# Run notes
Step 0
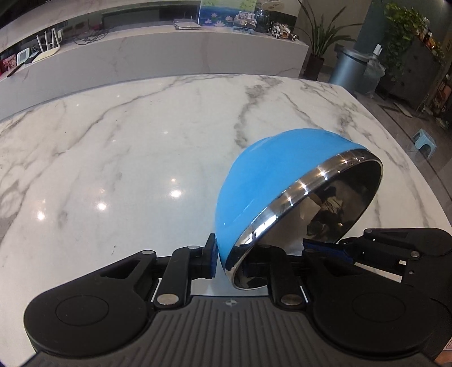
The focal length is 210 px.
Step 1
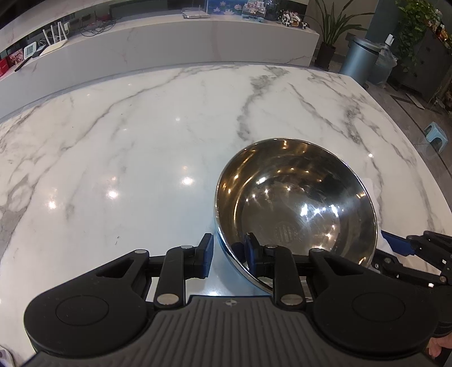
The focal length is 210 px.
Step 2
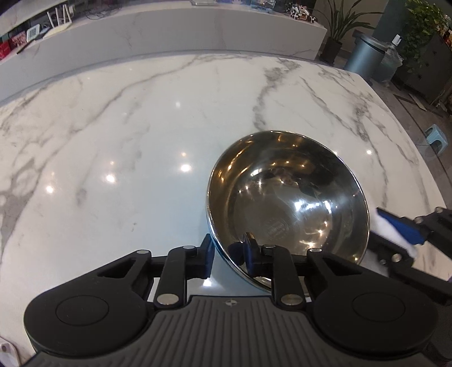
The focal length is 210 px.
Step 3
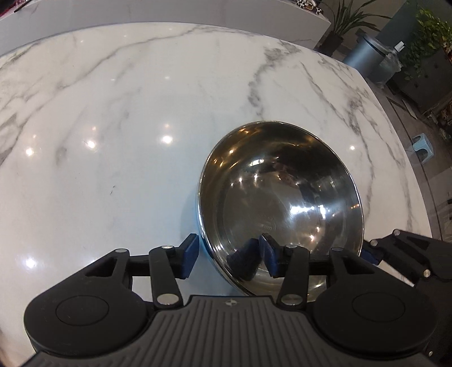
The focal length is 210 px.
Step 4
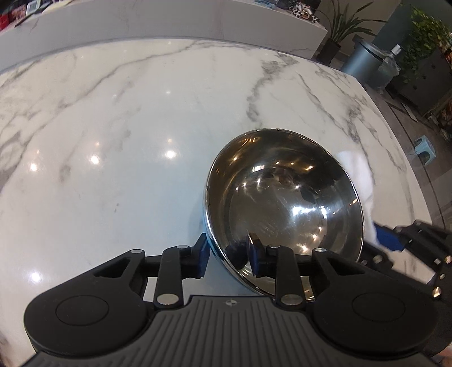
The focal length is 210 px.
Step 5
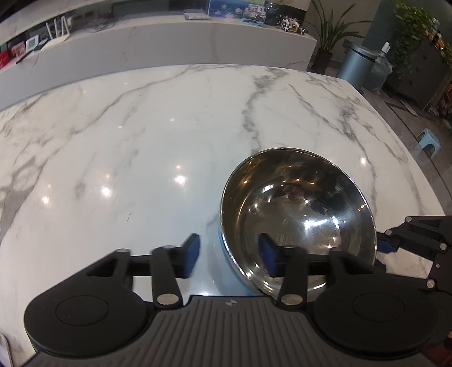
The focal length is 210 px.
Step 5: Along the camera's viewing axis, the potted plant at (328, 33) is forty-six inches out.
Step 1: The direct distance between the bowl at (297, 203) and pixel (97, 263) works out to eight inches.
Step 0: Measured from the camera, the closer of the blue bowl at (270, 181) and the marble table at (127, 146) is the blue bowl.
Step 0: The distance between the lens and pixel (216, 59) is forty-six inches.
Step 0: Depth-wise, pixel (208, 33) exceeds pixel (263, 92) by twenty-five inches.
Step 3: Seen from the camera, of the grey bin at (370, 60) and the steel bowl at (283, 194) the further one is the grey bin.
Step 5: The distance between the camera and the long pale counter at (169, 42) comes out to forty inches.
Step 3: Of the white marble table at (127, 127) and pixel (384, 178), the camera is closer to the white marble table at (127, 127).
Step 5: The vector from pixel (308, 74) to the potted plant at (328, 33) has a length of fifty-one inches.
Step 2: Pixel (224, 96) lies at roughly eleven inches from the camera.
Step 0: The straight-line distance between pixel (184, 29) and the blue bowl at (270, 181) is fifty-three inches.
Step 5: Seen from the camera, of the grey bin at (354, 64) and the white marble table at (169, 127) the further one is the grey bin.
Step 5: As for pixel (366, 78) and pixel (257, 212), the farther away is pixel (366, 78).
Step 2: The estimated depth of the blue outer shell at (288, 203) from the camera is seven inches.
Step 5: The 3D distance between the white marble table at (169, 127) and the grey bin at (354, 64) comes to sixty-eight inches.
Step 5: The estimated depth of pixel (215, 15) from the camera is forty-three inches.
